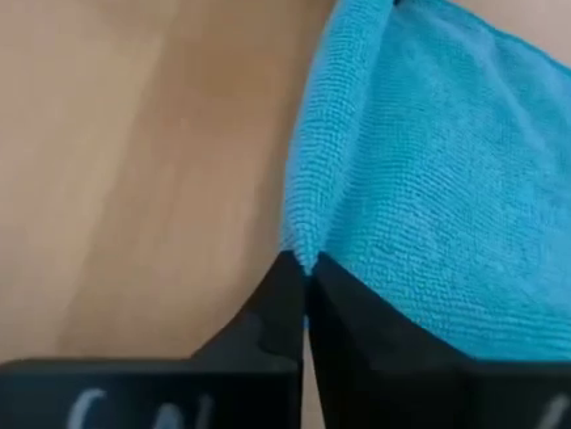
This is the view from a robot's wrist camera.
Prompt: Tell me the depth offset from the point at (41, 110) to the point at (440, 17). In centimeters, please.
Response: Taking the point at (41, 110) as the reference, the point at (440, 17) is farther away by 7.9 cm.

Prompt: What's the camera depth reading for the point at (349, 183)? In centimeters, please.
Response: In this image, the depth of the point at (349, 183) is roughly 13.6 cm.

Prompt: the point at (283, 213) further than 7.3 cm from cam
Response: Yes.

